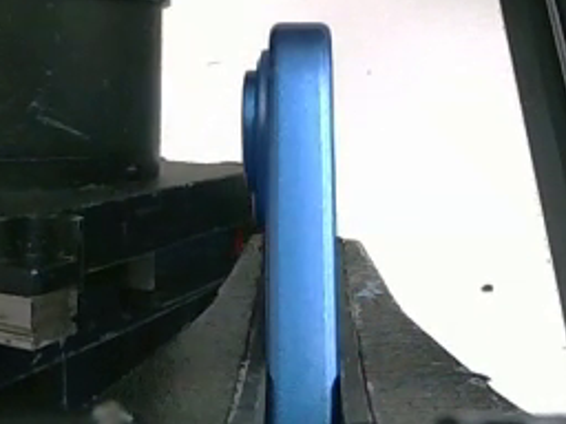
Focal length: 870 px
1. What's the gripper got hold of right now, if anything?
It has a flat blue object standing upright between its two fingers.
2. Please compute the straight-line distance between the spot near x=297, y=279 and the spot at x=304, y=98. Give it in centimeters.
2.3
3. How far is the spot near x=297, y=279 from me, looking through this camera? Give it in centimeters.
9.6
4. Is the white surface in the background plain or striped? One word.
Plain
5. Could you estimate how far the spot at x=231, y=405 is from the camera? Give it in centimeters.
8.1
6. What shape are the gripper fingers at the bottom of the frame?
Tapered, narrowing towards the tips
